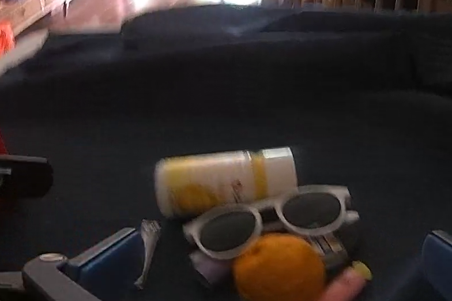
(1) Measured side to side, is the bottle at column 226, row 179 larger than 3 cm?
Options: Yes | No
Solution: Yes
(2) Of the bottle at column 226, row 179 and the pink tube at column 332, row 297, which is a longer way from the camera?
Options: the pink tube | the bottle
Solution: the bottle
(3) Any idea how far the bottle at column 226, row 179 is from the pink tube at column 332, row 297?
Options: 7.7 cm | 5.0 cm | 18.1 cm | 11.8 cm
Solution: 11.8 cm
